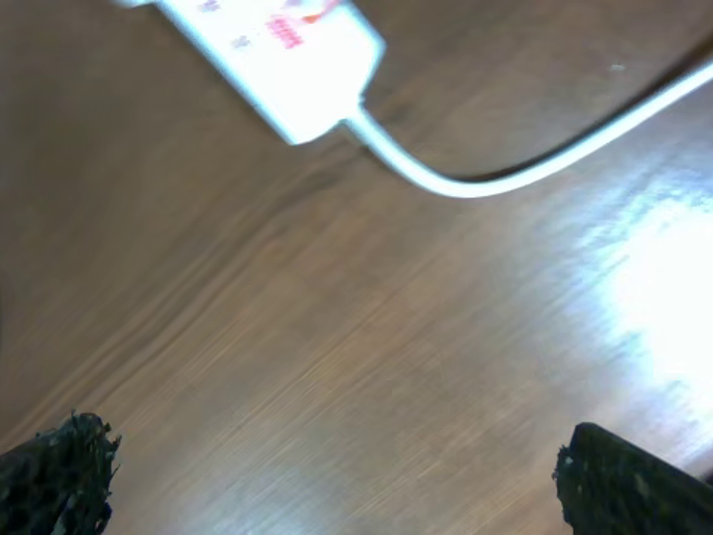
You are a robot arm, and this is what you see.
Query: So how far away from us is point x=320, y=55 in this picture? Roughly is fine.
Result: About 24 cm.
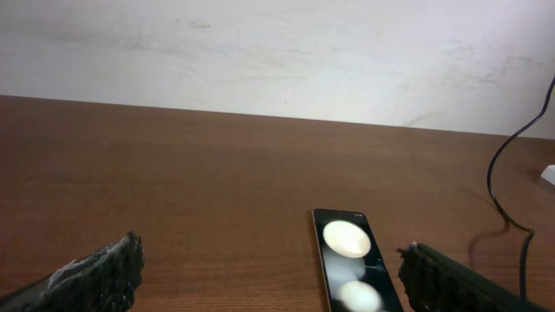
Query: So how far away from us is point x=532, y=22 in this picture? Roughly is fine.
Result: About 59 cm.
